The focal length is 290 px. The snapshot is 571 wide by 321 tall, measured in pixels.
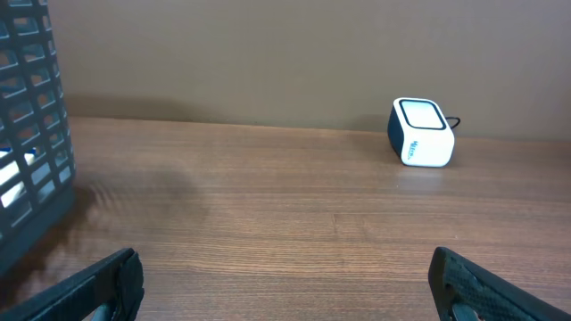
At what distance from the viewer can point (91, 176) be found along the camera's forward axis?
1.372 feet

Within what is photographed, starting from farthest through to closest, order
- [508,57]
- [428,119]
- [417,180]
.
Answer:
[508,57], [428,119], [417,180]

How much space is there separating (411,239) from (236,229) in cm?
21.4

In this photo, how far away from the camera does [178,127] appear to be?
585 millimetres

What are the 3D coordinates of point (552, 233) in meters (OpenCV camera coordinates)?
(0.353, 0.095, 0.379)

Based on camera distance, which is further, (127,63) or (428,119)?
(127,63)

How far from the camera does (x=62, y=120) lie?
31.7 cm

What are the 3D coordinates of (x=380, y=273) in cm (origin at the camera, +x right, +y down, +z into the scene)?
(10.1, 11.9, 30.7)

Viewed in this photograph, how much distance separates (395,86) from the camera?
1.943 ft

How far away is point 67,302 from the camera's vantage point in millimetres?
66

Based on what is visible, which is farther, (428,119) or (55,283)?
(428,119)

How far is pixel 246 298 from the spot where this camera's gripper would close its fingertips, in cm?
20.3

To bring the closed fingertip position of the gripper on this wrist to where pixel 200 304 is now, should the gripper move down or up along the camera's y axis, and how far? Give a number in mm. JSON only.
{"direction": "down", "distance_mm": 97}

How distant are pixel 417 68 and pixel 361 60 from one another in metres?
0.114

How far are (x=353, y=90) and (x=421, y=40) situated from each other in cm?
15.3

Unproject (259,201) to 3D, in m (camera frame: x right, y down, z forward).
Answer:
(-0.037, 0.054, 0.398)

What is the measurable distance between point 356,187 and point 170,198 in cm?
26.8

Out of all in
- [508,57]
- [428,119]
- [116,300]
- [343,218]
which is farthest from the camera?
[508,57]

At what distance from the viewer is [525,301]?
0.197 ft

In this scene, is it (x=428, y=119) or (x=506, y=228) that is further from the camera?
(x=428, y=119)

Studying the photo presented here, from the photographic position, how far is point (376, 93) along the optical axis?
60.0 centimetres

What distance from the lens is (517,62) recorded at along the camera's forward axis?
0.567 m

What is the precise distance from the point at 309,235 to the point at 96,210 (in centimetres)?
26.6

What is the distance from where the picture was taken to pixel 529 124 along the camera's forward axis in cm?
63.5

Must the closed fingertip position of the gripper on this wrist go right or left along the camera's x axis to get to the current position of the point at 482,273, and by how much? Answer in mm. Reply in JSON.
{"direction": "right", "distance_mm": 51}

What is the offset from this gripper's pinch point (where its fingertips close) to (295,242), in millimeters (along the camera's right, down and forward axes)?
(12, 61, 241)

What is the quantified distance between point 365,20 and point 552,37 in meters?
0.361
